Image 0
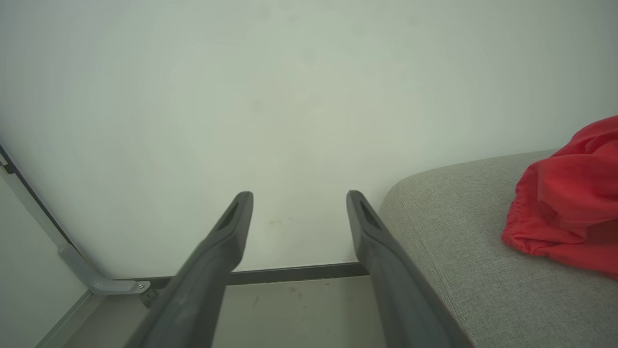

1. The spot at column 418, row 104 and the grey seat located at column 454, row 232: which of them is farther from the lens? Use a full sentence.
As for the spot at column 418, row 104 and the grey seat located at column 454, row 232, the farther away is the spot at column 418, row 104.
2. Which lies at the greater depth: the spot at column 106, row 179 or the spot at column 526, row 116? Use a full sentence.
Comparing the spot at column 526, row 116 and the spot at column 106, row 179, the more distant object is the spot at column 106, row 179.
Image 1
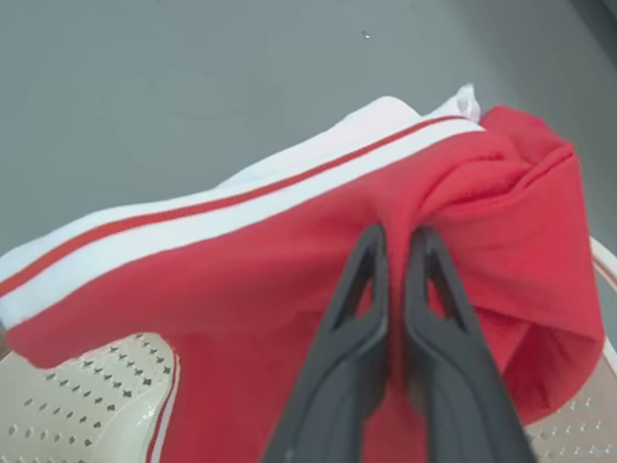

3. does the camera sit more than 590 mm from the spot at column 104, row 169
Nope.
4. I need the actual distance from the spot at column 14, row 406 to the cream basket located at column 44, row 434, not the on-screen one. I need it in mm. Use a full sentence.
The distance separating the spot at column 14, row 406 and the cream basket located at column 44, row 434 is roughly 37 mm.
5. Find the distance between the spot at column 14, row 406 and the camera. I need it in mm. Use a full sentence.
The spot at column 14, row 406 is at a depth of 248 mm.
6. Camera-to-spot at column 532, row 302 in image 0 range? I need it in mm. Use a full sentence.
The estimated depth of the spot at column 532, row 302 in image 0 from the camera is 179 mm.
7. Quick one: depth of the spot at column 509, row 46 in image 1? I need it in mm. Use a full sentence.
From the lens, the spot at column 509, row 46 in image 1 is about 503 mm away.
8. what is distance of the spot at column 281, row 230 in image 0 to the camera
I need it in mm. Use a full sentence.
Along the camera's viewing axis, the spot at column 281, row 230 in image 0 is 602 mm out.
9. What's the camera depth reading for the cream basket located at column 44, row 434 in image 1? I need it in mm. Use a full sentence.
From where the picture was taken, the cream basket located at column 44, row 434 in image 1 is about 278 mm away.
